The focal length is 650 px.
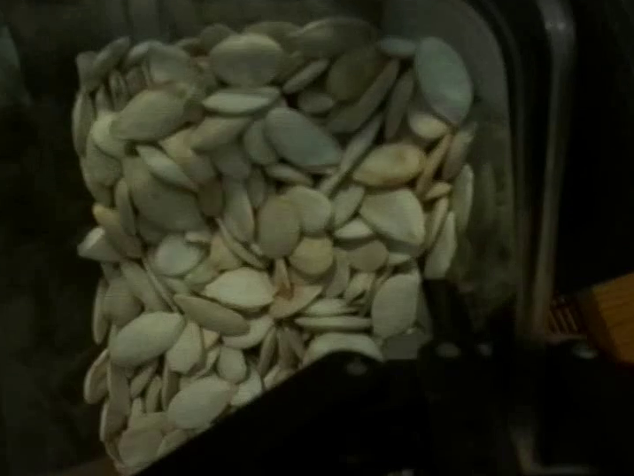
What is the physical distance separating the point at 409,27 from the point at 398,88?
0.058ft

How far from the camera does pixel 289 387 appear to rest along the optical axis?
11.5 cm

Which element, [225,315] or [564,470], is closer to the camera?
[564,470]

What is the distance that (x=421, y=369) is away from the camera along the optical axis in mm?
122

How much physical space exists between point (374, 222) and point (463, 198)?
1.02 inches

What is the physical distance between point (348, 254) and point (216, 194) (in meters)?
0.041

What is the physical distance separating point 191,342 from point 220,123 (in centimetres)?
6.3

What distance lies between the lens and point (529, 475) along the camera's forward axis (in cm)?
9.5

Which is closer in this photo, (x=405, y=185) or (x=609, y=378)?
(x=609, y=378)

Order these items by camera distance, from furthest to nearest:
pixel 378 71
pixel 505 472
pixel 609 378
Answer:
pixel 378 71, pixel 609 378, pixel 505 472

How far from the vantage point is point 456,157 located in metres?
0.179

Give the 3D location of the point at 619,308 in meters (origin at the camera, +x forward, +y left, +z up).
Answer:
(0.997, -0.472, -0.111)

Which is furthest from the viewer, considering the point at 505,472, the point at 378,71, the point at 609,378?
the point at 378,71

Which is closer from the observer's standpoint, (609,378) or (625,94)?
(609,378)

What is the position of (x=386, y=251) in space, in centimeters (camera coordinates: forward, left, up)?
(18.1, -2.0, -0.4)

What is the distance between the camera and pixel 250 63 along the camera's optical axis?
0.580ft

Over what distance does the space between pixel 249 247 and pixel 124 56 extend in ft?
0.212

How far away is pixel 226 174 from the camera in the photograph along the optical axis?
0.183 metres

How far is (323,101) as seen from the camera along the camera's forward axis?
17.9cm

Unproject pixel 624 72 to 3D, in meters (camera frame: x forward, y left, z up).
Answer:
(0.206, -0.098, 0.053)

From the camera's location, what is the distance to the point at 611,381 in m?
0.114

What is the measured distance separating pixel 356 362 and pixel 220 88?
9.4 centimetres

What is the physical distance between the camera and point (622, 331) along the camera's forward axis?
3.299 ft
